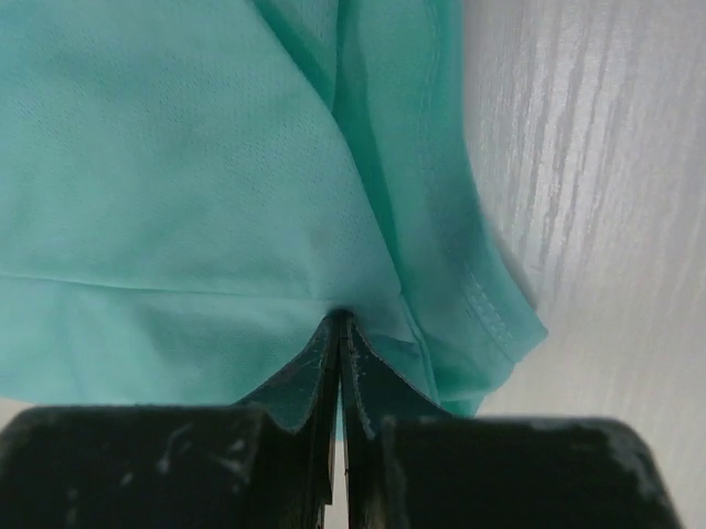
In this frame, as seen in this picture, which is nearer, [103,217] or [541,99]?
[541,99]

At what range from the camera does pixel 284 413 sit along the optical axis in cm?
7.2

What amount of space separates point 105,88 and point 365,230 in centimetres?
8.5

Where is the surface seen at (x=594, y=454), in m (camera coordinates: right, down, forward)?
(0.018, 0.014, 0.032)

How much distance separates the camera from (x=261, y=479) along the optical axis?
0.100 ft

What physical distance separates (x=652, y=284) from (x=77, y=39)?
0.574 ft

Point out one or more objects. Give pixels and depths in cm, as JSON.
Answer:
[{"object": "teal cloth", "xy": [199, 165], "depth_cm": 12.9}]

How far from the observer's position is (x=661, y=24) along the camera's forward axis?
93 millimetres

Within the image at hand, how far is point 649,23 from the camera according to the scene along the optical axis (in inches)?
3.68

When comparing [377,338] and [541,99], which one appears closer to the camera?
[541,99]

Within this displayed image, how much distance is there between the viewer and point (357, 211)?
0.126 m

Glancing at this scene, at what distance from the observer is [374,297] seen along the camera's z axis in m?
0.139

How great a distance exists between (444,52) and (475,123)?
19 millimetres

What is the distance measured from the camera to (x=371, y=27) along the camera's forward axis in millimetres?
106

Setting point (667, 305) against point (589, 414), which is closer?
point (667, 305)

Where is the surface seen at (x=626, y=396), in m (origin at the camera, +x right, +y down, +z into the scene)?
(0.093, 0.043, 0.145)

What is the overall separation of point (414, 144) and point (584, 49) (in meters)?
0.045

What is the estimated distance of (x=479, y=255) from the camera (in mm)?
131
